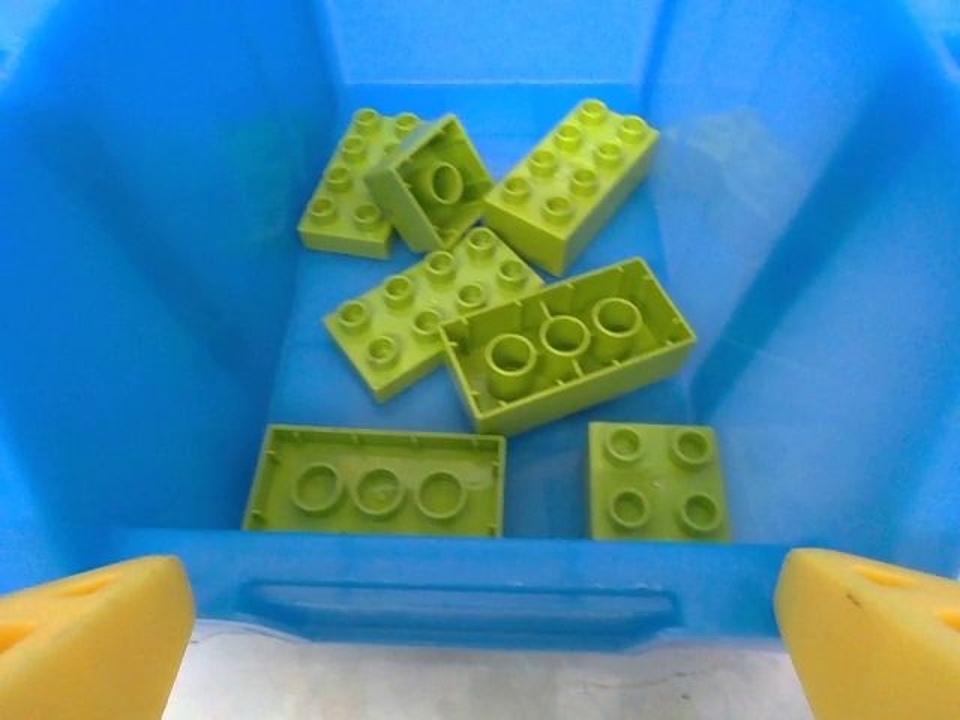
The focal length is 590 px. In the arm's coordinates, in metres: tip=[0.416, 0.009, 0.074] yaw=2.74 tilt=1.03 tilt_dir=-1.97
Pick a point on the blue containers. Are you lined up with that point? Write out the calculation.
Blue containers: pixel (450, 578)
Where the gripper would land if lowered vertically: (482, 592)
Offset right in the picture ≈ -0.005 m
Offset up in the picture ≈ 0.002 m
Picture right, in the arm's axes = (cos(yaw), sin(yaw)) = (cos(2.74), sin(2.74)) = (-0.920, 0.391)
Picture up, in the arm's axes = (-sin(yaw), cos(yaw)) = (-0.391, -0.920)
Move = offset right * picture right + offset up * picture up = -0.005 * (-0.920, 0.391) + 0.002 * (-0.391, -0.920) = (0.004, -0.004) m
Target = tip + move = (0.416, 0.009) + (0.004, -0.004) = (0.420, 0.005) m
Length of the move = sqrt(0.004^2 + (-0.004)^2) = 0.006 m
Lined up (within 0.02 m)? 0.006 < 0.02, so yes
